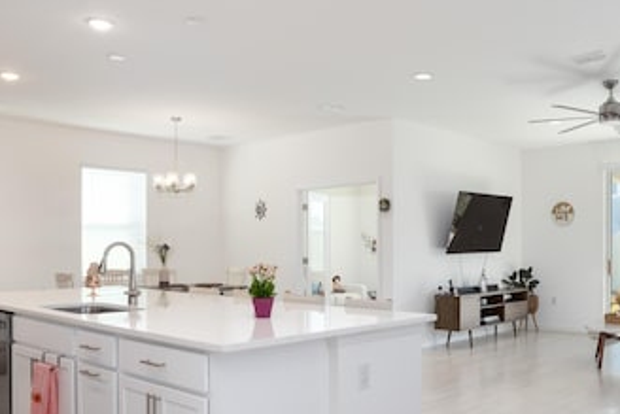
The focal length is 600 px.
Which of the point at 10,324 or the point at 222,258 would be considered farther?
the point at 222,258

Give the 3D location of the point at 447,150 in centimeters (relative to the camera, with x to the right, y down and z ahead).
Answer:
(179, -73, 771)

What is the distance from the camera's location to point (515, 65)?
16.0ft

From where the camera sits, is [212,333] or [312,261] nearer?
[212,333]

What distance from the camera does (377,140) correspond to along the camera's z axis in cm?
716

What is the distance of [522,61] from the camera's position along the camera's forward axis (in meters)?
4.75

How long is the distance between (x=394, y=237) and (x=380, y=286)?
61 cm

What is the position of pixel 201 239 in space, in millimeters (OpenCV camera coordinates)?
(-1540, 492, 9129)

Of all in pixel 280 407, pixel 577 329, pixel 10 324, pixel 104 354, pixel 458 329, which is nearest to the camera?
pixel 280 407

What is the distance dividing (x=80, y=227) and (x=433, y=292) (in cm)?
448

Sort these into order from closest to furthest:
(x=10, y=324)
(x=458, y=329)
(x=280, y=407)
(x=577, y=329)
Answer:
1. (x=280, y=407)
2. (x=10, y=324)
3. (x=458, y=329)
4. (x=577, y=329)

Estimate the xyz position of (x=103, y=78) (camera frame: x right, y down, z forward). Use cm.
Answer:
(-178, -111, 571)

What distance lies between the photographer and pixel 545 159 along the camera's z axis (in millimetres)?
8704

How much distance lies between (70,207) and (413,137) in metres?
4.30

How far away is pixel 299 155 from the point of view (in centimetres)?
820

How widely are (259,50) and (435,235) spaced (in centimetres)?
367

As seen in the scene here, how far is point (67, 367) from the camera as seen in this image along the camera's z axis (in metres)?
3.29

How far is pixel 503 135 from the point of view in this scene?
785 centimetres

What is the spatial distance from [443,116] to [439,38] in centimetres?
261

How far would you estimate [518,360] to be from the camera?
20.5 feet

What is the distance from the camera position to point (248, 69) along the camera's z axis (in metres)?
5.29

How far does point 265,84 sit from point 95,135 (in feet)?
11.0

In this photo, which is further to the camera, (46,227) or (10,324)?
(46,227)
